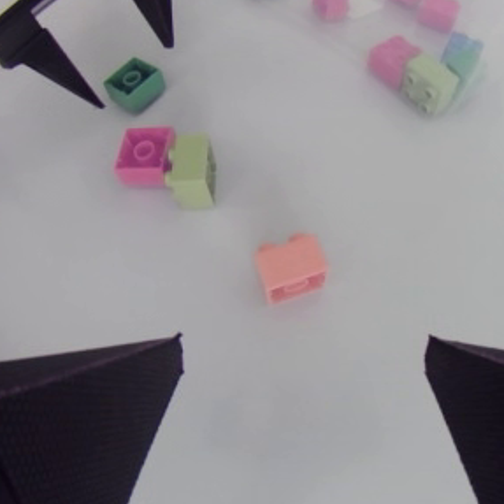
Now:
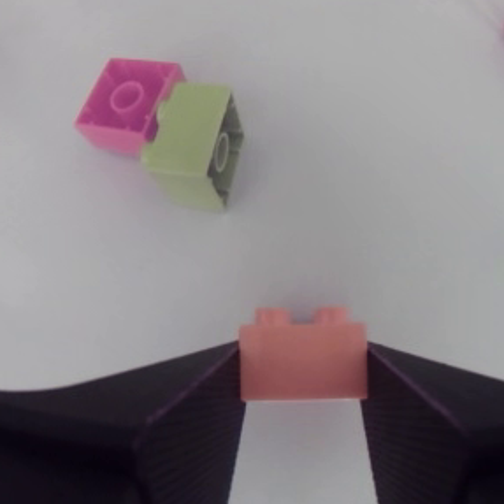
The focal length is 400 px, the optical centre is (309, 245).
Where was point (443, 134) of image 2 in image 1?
[334, 141]
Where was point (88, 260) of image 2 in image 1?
[133, 252]
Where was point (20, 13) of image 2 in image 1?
[30, 104]
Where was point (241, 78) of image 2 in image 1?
[210, 130]
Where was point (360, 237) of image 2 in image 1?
[295, 207]
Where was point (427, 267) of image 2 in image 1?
[337, 215]
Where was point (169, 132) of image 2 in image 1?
[179, 164]
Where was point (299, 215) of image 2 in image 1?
[257, 201]
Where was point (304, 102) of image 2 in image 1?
[248, 140]
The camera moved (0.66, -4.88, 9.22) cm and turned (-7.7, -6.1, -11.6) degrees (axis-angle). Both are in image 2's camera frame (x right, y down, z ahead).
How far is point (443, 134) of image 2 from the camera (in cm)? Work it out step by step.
Same point in image 1: (334, 141)
Lens distortion: too large to triangulate
Depth ≈ 14.4 cm
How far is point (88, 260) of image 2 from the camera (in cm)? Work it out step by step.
Same point in image 1: (133, 252)
Lens distortion: too large to triangulate
Depth ≈ 13.1 cm
